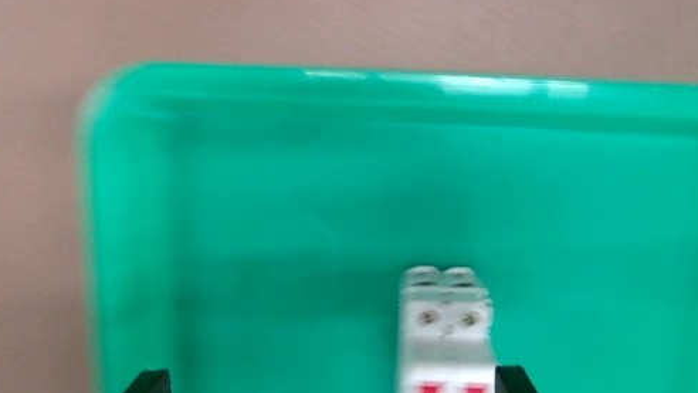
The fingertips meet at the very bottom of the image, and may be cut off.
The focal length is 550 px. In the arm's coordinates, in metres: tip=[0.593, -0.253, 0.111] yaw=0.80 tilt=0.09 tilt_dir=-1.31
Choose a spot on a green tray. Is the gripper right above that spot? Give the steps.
Green tray: at (632, 220)
Where the gripper would land: (355, 252)
Offset right in the image ≈ 0.136 m
Offset up in the image ≈ 0.016 m
Image right, in the arm's axes = (cos(yaw), sin(yaw)) = (cos(0.80), sin(0.80)) = (0.697, 0.717)
Image up, in the arm's axes = (-sin(yaw), cos(yaw)) = (-0.717, 0.697)
Move = offset right * image right + offset up * image up = 0.136 * (0.697, 0.717) + 0.016 * (-0.717, 0.697) = (0.083, 0.109) m
New position = tip + move = (0.593, -0.253) + (0.083, 0.109) = (0.676, -0.144) m
Length of the move = sqrt(0.083^2 + 0.109^2) = 0.137 m
Lined up (within 0.02 m)? 0.137 >= 0.02, so no
